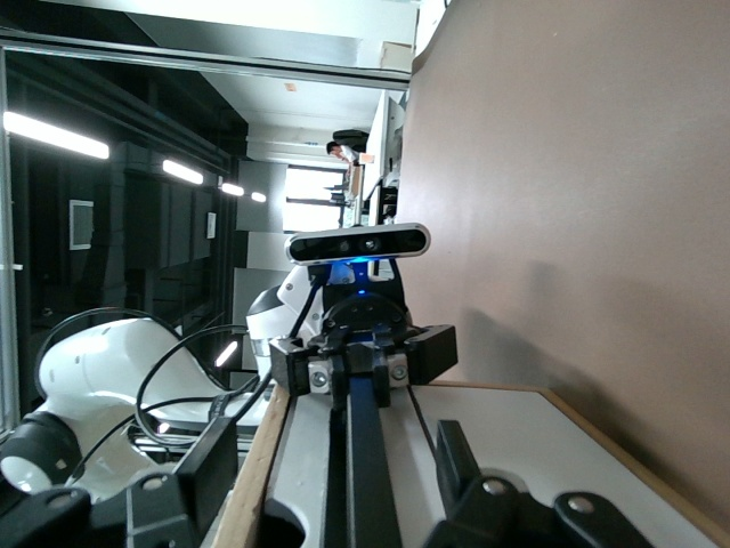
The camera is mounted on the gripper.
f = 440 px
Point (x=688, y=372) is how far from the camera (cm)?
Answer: It's 21 cm away.
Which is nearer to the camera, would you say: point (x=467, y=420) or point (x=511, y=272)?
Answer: Should be point (x=467, y=420).
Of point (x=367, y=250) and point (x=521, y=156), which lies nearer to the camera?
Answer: Closer: point (x=367, y=250)
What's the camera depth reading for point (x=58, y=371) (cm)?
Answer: Roughly 57 cm.
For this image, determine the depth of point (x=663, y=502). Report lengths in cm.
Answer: Its depth is about 19 cm.
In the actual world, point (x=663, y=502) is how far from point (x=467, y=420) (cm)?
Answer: Around 10 cm, point to point.
